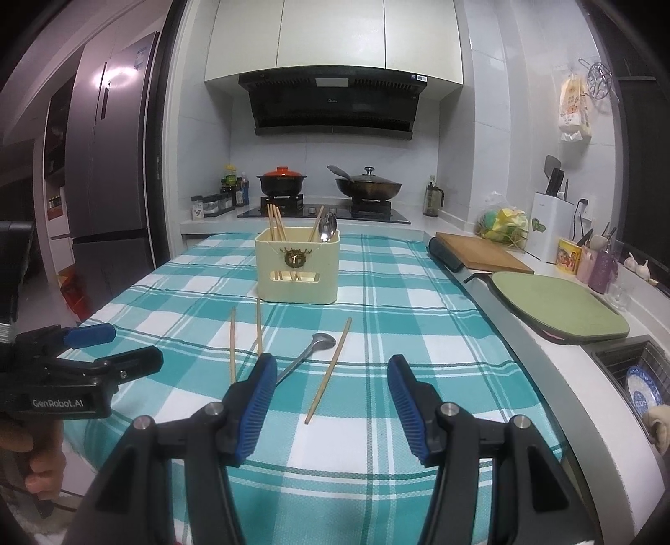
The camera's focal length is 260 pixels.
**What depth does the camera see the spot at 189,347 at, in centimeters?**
35.9 cm

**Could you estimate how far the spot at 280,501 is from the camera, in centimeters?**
16.9 cm

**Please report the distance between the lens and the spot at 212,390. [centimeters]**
28.5 cm

